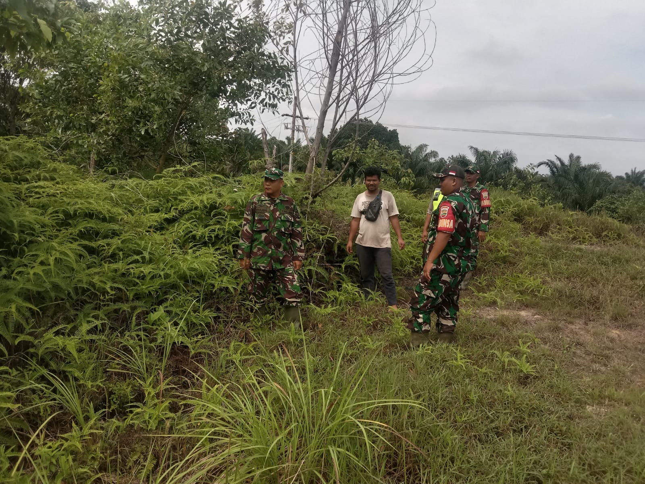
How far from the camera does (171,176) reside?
19.5 ft

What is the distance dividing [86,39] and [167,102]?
5.02 feet

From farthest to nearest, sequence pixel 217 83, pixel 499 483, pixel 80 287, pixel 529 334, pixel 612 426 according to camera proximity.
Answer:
pixel 217 83 → pixel 529 334 → pixel 80 287 → pixel 612 426 → pixel 499 483

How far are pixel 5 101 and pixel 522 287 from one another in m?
15.4

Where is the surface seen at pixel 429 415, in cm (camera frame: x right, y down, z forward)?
(67, 108, 257)

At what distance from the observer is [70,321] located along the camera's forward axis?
324cm

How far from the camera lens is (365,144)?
16.1 meters

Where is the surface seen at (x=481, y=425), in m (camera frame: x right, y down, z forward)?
(0.98, 1.13, 2.55)

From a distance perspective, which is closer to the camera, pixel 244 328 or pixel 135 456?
pixel 135 456

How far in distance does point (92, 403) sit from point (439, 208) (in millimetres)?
2948

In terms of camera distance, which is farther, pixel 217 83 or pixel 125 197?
pixel 217 83

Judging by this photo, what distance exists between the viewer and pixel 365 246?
496cm

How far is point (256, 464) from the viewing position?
209cm

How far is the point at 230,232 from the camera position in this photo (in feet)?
16.4

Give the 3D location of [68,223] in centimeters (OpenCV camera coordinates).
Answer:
(-255, -18, 416)

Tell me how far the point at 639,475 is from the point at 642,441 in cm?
32

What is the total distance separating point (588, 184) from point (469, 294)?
13.0m

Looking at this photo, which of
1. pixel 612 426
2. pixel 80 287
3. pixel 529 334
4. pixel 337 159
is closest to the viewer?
pixel 612 426

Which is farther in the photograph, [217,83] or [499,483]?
[217,83]

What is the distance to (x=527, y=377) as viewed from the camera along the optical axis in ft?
10.6

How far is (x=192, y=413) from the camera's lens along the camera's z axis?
96.9 inches

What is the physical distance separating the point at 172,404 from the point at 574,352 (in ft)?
11.4

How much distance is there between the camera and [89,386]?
8.80 feet
